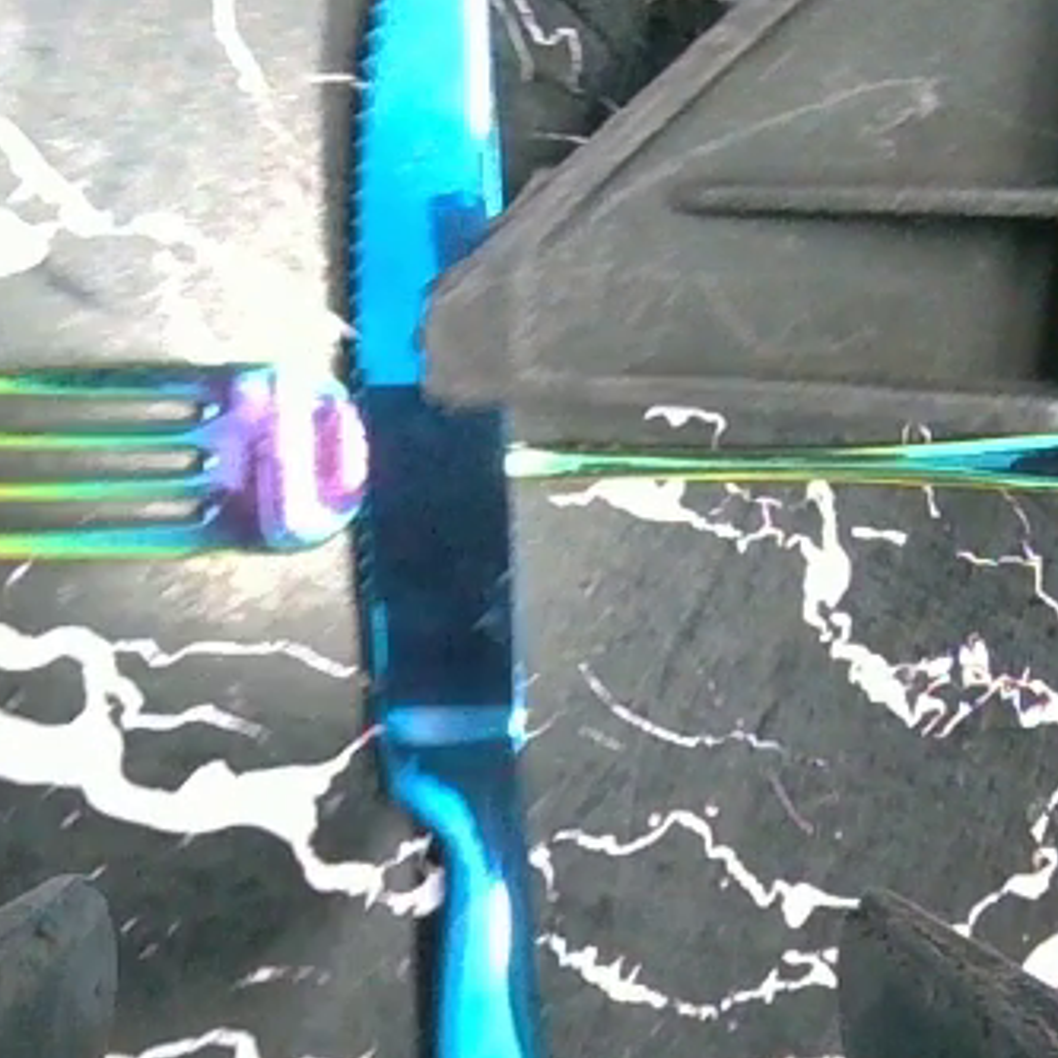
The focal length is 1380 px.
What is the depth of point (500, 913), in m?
0.203
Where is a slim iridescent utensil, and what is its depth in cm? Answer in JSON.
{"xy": [173, 462], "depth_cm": 16.8}
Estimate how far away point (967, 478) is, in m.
0.225
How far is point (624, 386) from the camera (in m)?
0.163
